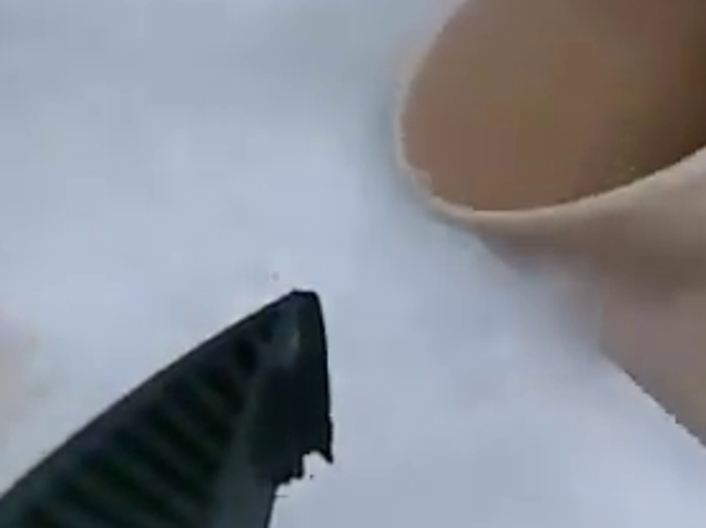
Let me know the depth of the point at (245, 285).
Estimated at 0.218 metres.

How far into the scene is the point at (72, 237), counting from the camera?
Approximately 0.215 metres.

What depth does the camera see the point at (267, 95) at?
Approximately 0.198 metres.

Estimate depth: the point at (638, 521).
0.240 metres.

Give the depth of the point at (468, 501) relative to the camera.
Roughly 0.240 metres from the viewpoint.

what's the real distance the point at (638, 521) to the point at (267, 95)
That's roughly 0.118 metres.

